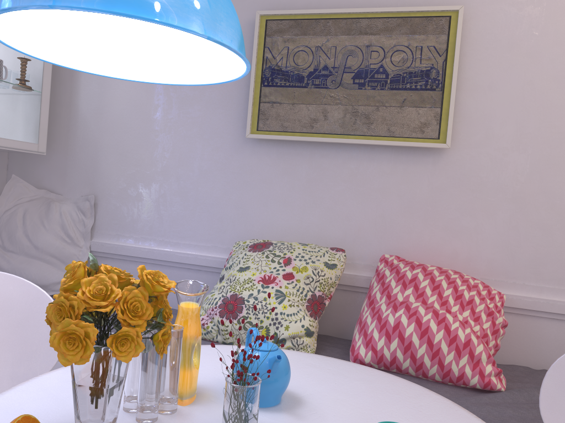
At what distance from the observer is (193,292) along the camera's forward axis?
1.19m

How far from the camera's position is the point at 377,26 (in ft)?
7.41

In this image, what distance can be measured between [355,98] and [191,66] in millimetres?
1104

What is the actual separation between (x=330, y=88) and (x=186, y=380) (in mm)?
1619

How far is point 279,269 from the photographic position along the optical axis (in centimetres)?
210

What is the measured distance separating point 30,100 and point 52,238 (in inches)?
29.3

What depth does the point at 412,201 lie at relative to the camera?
7.48ft

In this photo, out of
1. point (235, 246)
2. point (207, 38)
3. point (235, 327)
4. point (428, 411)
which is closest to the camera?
point (207, 38)

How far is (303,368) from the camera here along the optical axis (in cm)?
141

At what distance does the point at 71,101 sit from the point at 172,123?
0.67 metres

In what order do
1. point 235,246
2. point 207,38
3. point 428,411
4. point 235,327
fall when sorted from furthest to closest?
1. point 235,246
2. point 235,327
3. point 428,411
4. point 207,38

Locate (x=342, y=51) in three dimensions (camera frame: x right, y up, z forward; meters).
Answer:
(0.28, 0.75, 2.30)

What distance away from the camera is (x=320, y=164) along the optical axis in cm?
240

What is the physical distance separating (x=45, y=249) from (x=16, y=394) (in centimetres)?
171

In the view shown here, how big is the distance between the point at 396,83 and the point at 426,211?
0.60m

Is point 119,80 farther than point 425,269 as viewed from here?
Yes

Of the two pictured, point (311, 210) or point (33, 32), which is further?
point (311, 210)

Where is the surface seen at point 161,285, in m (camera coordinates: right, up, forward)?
(-0.22, -0.14, 0.91)

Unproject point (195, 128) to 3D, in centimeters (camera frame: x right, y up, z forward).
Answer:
(-46, 44, 259)

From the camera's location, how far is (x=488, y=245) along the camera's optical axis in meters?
2.19

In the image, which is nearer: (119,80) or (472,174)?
(472,174)

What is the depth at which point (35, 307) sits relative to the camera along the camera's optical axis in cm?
139

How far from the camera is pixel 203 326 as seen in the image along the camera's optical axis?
6.70ft
